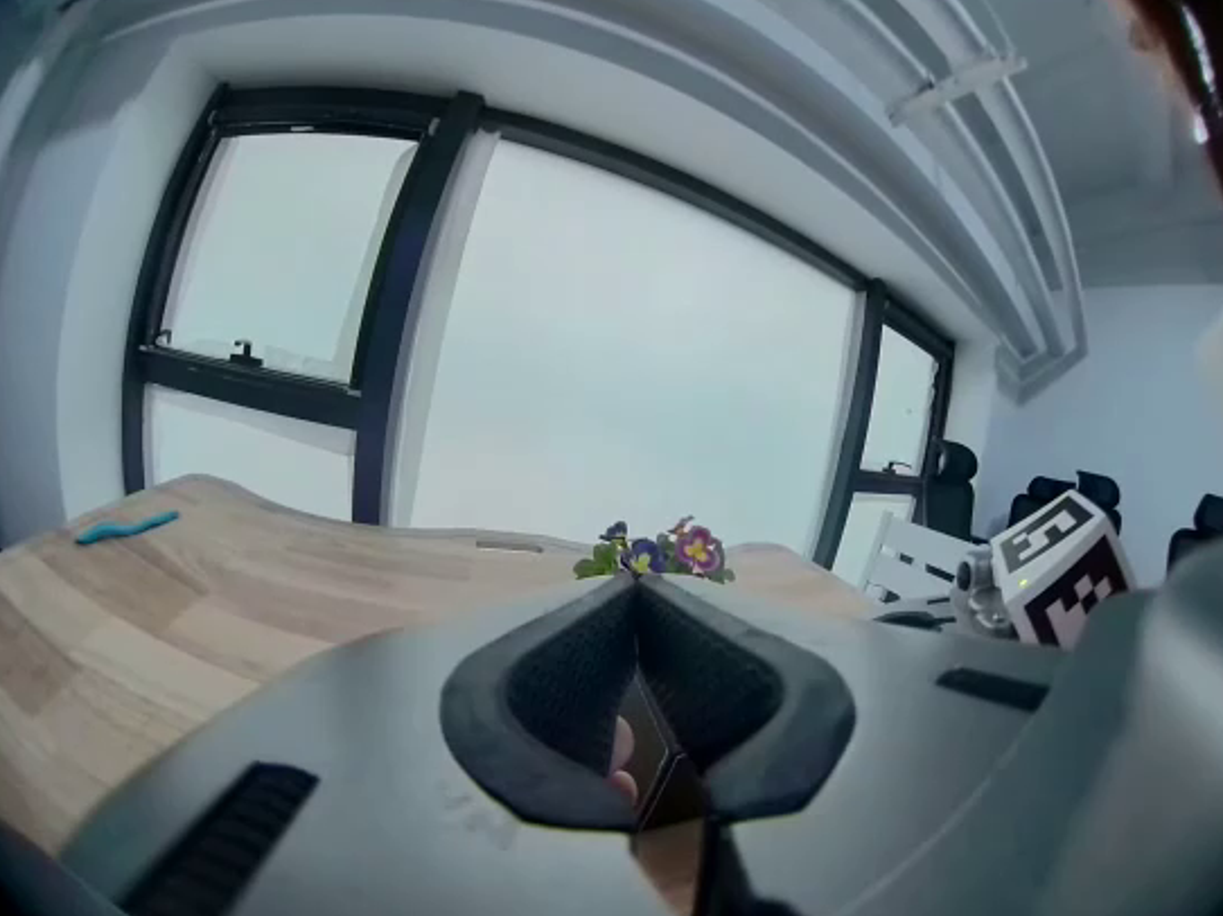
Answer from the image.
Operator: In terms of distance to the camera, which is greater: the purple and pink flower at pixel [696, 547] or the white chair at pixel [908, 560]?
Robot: The white chair.
